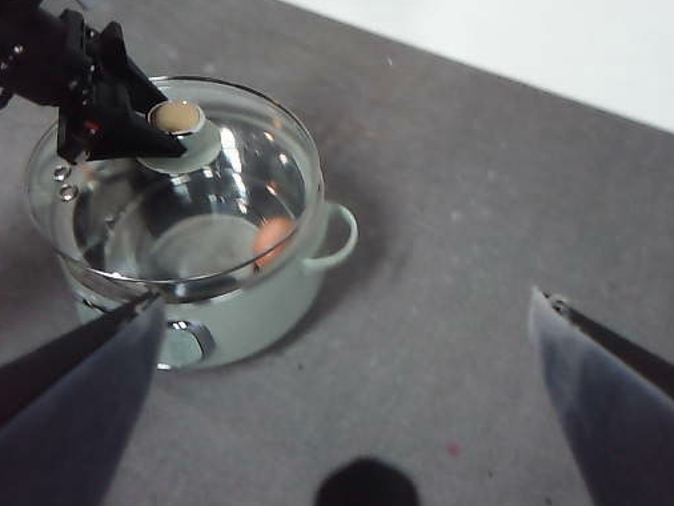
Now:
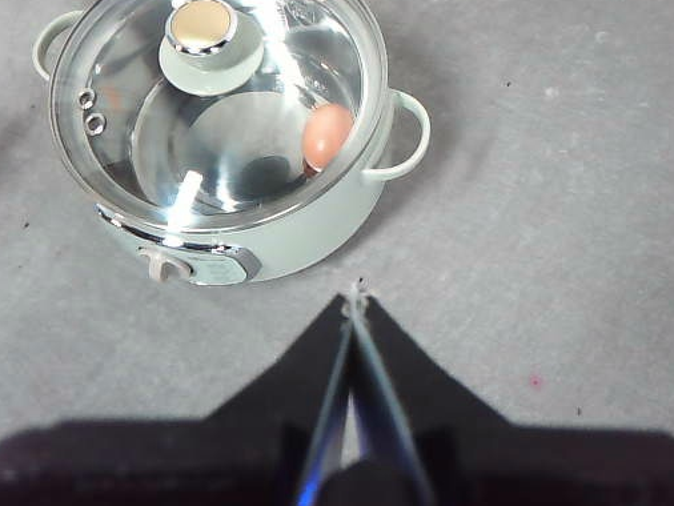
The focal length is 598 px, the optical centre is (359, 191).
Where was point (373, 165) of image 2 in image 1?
[312, 257]
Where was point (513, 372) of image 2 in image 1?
[433, 443]
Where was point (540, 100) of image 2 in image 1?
[447, 221]
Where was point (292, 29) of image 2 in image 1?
[247, 163]
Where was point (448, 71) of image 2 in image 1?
[373, 199]
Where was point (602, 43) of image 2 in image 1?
[493, 179]
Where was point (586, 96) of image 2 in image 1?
[483, 218]
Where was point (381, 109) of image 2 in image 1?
[318, 213]
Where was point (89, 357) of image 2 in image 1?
hidden
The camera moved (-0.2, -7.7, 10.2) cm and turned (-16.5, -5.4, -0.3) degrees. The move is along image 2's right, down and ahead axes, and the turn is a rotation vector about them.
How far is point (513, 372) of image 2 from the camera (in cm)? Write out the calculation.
In image 1: (433, 443)
Lens distortion: small
Without the rotation = (433, 443) rotated by (16.5, 5.4, 0.3) degrees = (483, 260)
Parallax in y = 260 - 372 = -112 px
Pixels from centre = 260 - 191 = 69 px
Depth = (focal length * move down - pixels from centre * move ahead) / parallax = (598 * (-7.7) - 69 * 10.2) / (-112) = (-4604.6 - 703.8) / (-112) = -5308.4 / (-112) = 47.4 cm
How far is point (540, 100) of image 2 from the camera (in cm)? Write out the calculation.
In image 1: (447, 221)
Lens distortion: small
Without the rotation = (447, 221) rotated by (16.5, 5.4, 0.3) degrees = (510, 45)
Parallax in y = 45 - 100 = -55 px
Pixels from centre = 45 - 191 = -146 px
Depth = (focal length * move down - pixels from centre * move ahead) / parallax = (598 * (-7.7) - (-146) * 10.2) / (-55) = (-4604.6 - (-1489.2)) / (-55) = -3115.4 / (-55) = 56.6 cm
